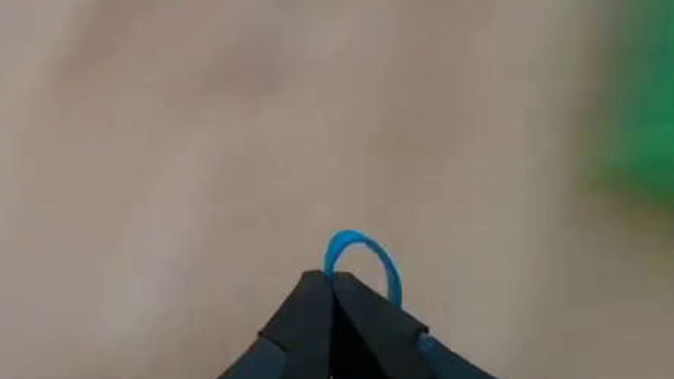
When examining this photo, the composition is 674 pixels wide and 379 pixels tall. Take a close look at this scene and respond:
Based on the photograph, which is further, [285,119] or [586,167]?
[586,167]

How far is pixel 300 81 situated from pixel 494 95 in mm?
77

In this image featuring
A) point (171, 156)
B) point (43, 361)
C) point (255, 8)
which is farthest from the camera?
point (255, 8)

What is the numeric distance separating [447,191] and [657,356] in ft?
0.318

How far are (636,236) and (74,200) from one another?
205mm

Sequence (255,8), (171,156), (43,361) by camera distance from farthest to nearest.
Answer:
(255,8) → (171,156) → (43,361)

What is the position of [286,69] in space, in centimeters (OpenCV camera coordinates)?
(-1.9, -4.4, 18.4)

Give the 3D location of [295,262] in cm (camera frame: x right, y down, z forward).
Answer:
(-1.4, 2.4, 16.5)

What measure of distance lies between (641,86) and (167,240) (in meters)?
0.200

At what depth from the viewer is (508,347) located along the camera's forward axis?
176 millimetres

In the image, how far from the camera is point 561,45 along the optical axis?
0.711 ft

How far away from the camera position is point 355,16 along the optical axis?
0.197 meters

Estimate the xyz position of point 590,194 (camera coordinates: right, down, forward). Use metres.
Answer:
(0.096, 0.002, 0.200)

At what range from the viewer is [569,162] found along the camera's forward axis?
7.96 inches

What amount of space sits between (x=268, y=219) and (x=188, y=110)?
0.155 ft

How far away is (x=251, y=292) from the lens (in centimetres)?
15.9

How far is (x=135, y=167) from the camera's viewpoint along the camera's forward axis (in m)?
0.160

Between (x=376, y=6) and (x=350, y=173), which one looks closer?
(x=350, y=173)

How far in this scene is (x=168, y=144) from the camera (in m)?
0.165

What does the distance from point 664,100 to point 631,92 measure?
1.4 centimetres

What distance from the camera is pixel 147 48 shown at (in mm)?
173

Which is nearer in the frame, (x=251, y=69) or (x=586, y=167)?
(x=251, y=69)

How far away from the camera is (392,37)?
7.80 inches
